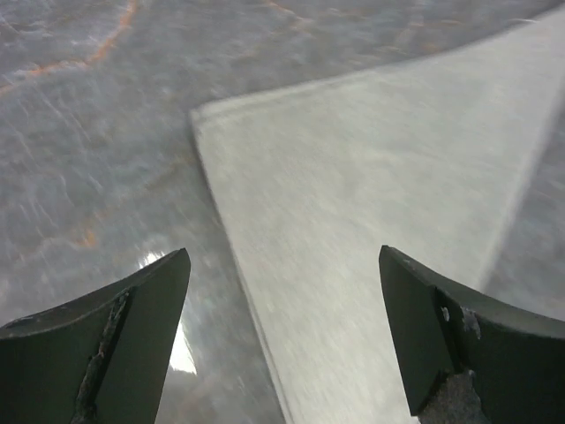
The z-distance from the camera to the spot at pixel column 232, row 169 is 0.325 m.
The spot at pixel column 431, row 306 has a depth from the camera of 0.096 m.
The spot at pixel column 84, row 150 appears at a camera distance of 0.300 m.
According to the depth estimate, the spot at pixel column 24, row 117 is 0.290 m from the camera.
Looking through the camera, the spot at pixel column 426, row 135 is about 0.370 m away.
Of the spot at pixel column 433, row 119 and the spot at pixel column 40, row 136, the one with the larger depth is the spot at pixel column 433, row 119.
